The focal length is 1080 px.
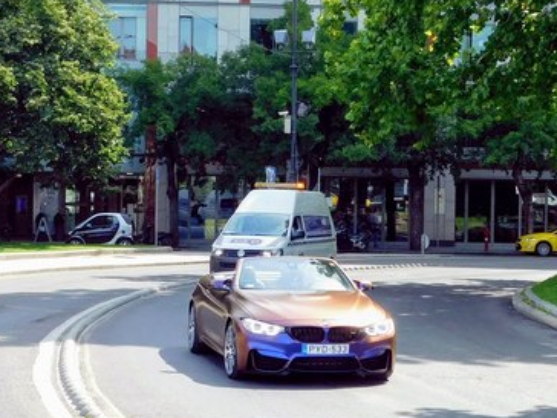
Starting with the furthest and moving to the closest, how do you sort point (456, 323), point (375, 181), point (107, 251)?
1. point (375, 181)
2. point (107, 251)
3. point (456, 323)

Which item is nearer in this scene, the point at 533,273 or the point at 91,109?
the point at 533,273

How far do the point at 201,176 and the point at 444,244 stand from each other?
39.3 feet

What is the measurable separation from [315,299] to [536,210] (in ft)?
137

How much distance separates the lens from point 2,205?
2109 inches

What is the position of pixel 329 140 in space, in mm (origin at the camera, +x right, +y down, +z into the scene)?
(2169, -2912, 45702)

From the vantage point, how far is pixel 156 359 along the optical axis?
13.2m

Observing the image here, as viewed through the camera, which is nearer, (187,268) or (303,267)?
(303,267)

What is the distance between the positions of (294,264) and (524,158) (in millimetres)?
33675

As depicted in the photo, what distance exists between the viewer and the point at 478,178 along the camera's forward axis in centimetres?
5167

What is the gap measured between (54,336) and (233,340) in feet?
14.4

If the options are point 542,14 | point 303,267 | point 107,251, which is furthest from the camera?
point 107,251

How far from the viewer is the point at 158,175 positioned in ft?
166

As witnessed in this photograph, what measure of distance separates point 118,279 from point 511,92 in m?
10.9

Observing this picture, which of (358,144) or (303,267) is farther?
(358,144)

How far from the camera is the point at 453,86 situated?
73.7ft

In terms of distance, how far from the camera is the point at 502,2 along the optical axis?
21.7 metres

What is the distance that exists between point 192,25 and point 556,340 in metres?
37.8

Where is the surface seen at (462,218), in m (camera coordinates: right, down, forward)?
(8.91, 0.45, 52.09)

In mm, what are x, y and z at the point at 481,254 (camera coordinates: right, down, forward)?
(8563, 1941, 45513)

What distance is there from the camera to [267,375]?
39.2 feet

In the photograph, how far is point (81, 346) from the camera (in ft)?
46.2

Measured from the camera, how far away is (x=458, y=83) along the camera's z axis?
2259 centimetres
